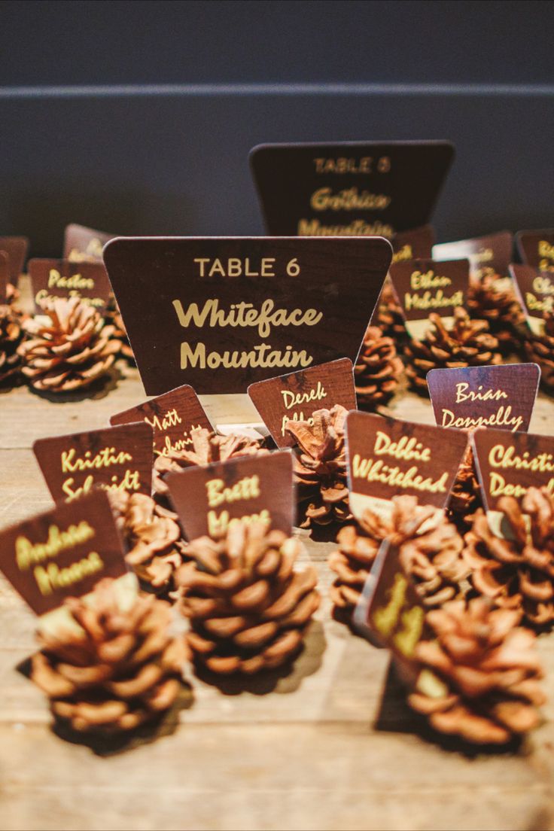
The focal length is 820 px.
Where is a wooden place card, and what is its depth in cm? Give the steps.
Location: (243, 304)
Edge pixels: (123, 317), (380, 289)
Size in the image = √((380 - 123)² + (317 - 289)²) = 259 px
True size ≈ 14.9 cm
Distance = focal length · true size / size in the image = 820 · 14.9 / 259 = 47.2 cm
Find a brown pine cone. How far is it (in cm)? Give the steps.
Location: (247, 598)
Edge pixels: (240, 671), (255, 520)
Size in the image = √((255 - 240)² + (671 - 520)²) = 152 px
True size ≈ 6.6 cm
Distance = focal length · true size / size in the image = 820 · 6.6 / 152 = 35.6 cm
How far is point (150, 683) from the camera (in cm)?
32.8
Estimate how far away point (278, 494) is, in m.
0.391
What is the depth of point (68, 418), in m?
0.532
